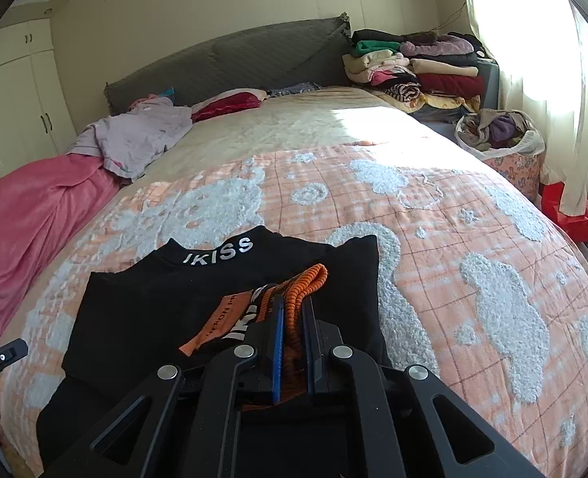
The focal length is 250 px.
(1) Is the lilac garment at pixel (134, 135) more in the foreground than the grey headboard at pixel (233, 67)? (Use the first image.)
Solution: yes
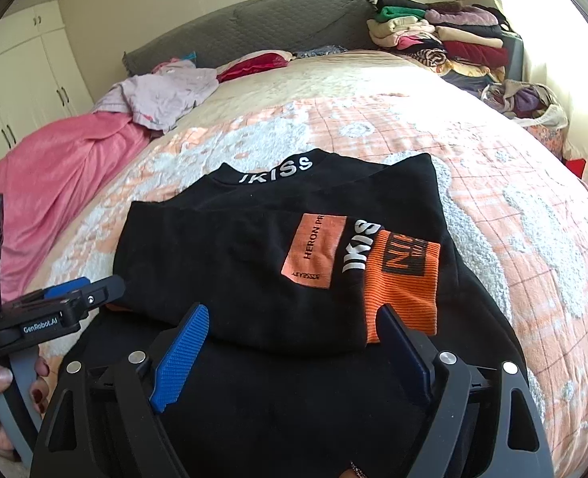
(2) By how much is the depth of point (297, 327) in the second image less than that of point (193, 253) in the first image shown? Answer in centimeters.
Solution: 15.1
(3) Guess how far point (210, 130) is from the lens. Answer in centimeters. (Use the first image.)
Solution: 100.1
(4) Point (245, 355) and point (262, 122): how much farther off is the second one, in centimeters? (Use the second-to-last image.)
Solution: 81.3
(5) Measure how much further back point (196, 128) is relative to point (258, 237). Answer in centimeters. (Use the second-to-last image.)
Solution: 86.3
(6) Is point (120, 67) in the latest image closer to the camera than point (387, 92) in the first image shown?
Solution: no
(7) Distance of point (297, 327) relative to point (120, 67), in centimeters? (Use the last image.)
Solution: 275.9
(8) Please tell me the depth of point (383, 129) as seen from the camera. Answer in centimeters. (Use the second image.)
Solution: 36.1
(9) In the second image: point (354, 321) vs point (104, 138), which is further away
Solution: point (104, 138)
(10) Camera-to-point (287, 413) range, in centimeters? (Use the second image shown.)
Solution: 11.9
